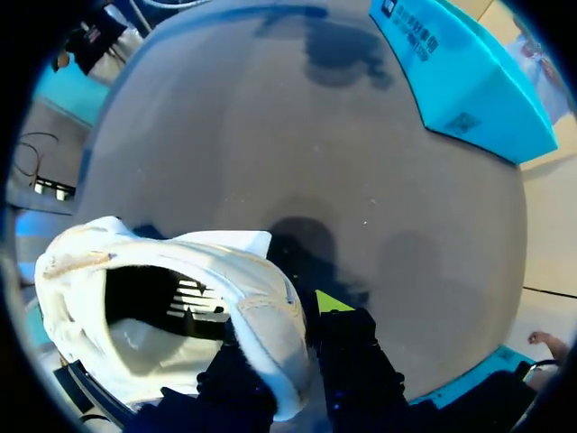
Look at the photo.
Camera-to-point (258, 162) range? Round it. Answer: about 0.18 metres
So is point (330, 290) further from the camera than 0.38 metres, would you say? Write 1 for yes and 0 for no. Answer: 0
Point (442, 172) is how far from the camera? Round it. Answer: about 0.18 metres
Say whether point (229, 154) is located less than 0.12 metres from the camera that shot this. Write 1 for yes and 0 for no. Answer: 0
